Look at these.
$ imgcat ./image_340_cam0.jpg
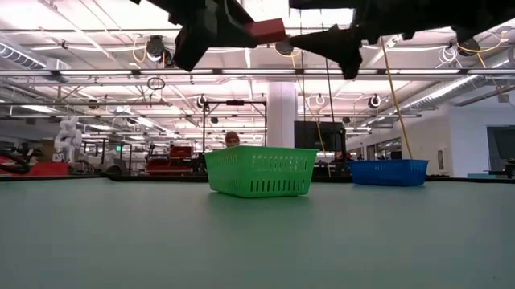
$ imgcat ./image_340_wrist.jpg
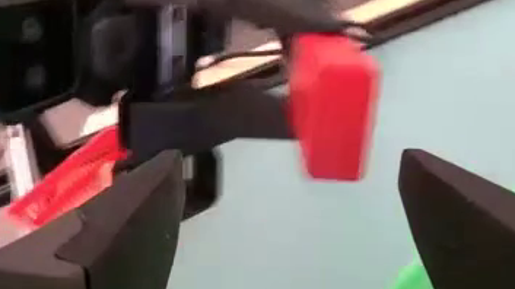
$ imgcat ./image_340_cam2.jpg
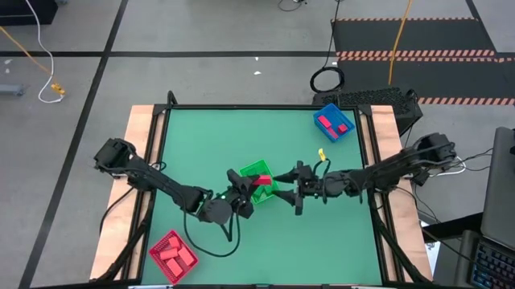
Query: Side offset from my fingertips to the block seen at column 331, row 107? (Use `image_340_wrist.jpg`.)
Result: right by 0.9 cm
